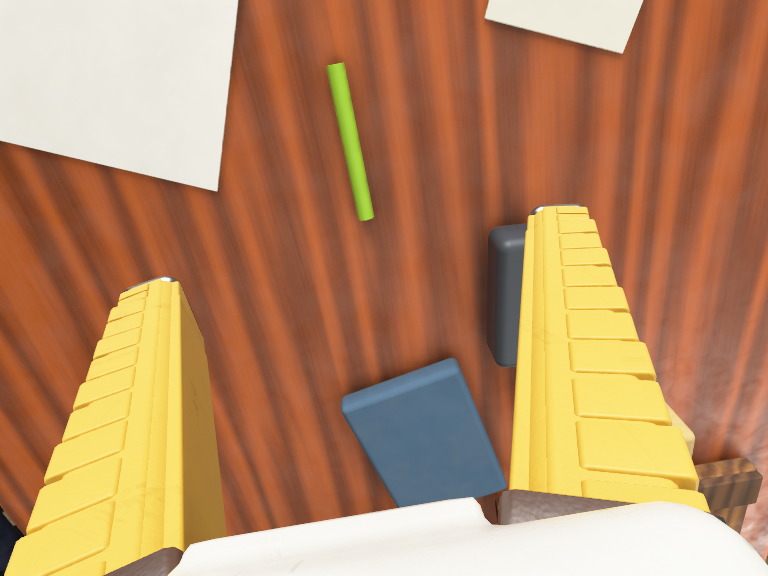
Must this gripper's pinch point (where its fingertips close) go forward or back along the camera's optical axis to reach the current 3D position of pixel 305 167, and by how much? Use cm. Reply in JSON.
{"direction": "forward", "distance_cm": 27.4}

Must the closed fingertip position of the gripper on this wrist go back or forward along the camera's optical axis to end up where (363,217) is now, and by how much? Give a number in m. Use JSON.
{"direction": "forward", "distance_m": 0.284}

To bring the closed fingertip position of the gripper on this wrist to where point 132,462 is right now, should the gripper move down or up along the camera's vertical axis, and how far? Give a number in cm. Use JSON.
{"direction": "down", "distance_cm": 3.5}

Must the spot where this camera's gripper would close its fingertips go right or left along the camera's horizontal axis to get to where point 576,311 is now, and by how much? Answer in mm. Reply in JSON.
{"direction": "right", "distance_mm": 50}

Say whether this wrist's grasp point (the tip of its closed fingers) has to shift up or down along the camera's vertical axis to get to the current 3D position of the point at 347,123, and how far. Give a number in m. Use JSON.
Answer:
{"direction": "up", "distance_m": 0.142}

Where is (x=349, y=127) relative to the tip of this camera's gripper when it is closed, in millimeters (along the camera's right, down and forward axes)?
(-22, -139, 245)

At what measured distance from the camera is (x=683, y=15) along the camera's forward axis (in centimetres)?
40.2

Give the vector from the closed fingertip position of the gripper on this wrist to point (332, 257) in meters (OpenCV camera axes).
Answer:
(-0.045, -0.028, 0.317)

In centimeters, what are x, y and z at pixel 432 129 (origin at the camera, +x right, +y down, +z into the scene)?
(4.6, -14.9, 43.3)

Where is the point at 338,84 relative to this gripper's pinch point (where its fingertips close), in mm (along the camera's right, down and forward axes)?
(-30, -171, 229)

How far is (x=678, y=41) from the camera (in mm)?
411

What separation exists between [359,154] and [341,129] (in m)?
0.027

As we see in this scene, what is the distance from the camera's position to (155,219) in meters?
0.457

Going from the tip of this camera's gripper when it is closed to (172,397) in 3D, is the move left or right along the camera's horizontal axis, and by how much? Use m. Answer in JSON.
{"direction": "left", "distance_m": 0.036}

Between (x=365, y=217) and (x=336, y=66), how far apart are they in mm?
135

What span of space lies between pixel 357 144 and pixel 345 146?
0.037ft

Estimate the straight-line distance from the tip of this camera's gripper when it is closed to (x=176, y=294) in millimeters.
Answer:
61

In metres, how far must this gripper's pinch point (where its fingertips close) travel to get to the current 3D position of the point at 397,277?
0.332

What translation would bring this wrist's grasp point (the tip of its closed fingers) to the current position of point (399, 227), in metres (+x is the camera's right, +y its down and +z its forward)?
(0.025, -0.058, 0.306)

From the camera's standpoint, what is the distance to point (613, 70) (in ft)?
1.373
